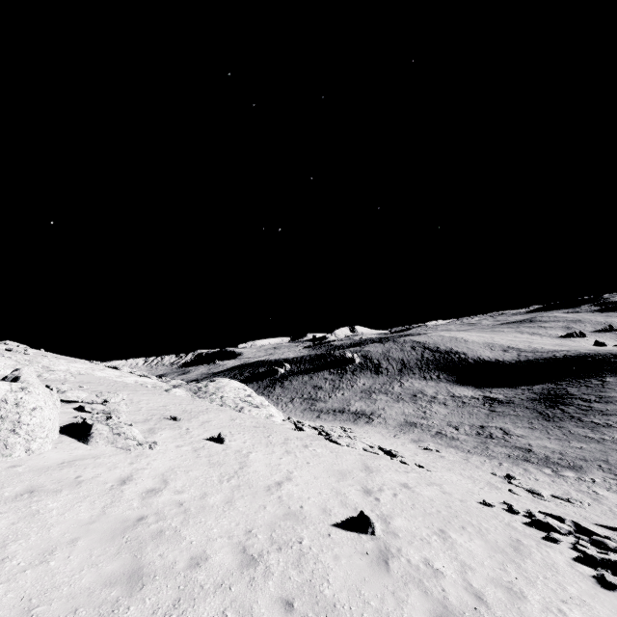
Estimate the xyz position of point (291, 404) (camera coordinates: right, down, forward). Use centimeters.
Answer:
(-376, 2138, 6875)

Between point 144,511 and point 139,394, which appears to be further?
point 139,394

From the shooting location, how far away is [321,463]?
14016mm

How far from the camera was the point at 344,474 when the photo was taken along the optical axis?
13.0 metres

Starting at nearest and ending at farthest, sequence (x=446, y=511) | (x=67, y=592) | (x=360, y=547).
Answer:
(x=67, y=592) → (x=360, y=547) → (x=446, y=511)

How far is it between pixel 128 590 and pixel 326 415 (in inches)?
2124

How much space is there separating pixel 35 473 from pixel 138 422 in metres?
6.33

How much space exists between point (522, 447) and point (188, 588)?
120 feet

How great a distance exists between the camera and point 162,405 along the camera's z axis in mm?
19156

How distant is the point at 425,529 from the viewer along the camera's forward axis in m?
9.34

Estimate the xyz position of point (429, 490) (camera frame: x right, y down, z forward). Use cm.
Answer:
(535, 804, 1364)

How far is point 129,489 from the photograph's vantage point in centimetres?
877

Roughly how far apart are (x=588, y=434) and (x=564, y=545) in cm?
3069

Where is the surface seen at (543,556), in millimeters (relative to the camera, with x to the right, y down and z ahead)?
(6795, 7186, 8930)

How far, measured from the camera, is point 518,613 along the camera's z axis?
6.36 m

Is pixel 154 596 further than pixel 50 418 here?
No

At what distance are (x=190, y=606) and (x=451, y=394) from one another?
65.3 m

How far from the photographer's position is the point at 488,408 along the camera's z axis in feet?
163

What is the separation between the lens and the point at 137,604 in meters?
5.20

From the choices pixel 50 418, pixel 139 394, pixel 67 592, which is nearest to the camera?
pixel 67 592

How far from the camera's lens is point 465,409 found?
51000mm

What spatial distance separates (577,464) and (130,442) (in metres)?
33.3
